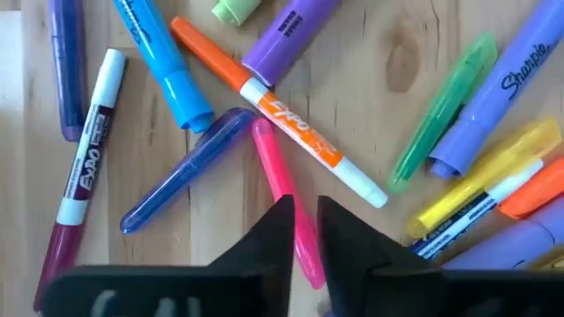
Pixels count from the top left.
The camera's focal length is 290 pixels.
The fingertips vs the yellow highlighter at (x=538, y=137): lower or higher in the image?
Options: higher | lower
lower
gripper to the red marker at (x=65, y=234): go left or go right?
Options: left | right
left
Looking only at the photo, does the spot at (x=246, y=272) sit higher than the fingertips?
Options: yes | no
no
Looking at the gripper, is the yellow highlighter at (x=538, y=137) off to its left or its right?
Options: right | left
right
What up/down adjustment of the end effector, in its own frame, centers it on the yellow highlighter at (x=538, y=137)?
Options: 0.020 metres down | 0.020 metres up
0.020 metres up
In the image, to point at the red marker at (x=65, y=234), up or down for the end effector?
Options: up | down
down
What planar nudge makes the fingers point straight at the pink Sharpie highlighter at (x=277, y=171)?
0.014 metres left / 0.004 metres up
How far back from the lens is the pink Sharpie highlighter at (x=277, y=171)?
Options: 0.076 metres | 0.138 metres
0.138 metres
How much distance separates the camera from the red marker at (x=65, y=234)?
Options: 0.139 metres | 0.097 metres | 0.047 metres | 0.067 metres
0.139 metres
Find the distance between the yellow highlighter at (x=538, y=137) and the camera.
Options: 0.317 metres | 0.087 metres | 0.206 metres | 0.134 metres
0.134 metres
